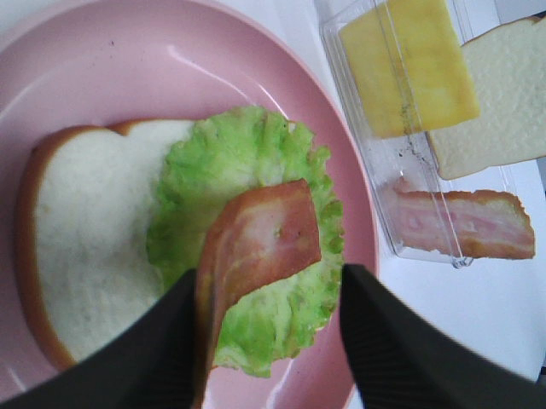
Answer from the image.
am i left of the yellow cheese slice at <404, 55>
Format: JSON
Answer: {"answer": true}
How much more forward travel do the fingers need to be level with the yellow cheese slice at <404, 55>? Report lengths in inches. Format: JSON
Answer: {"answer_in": 6.2}
